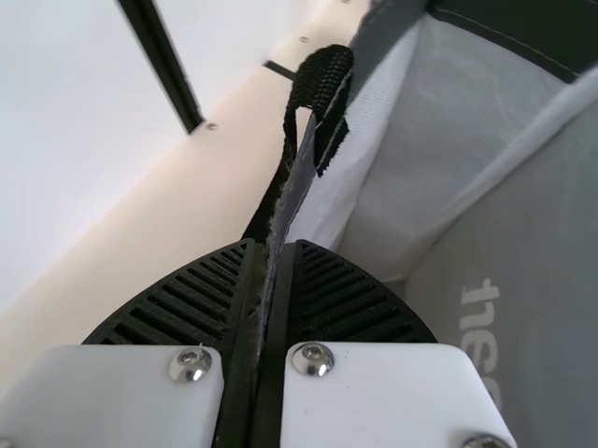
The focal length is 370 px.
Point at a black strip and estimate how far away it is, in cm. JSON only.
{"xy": [142, 14], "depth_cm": 43.1}
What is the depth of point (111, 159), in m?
0.51
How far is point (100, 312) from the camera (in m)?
0.49
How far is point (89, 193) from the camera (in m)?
0.51
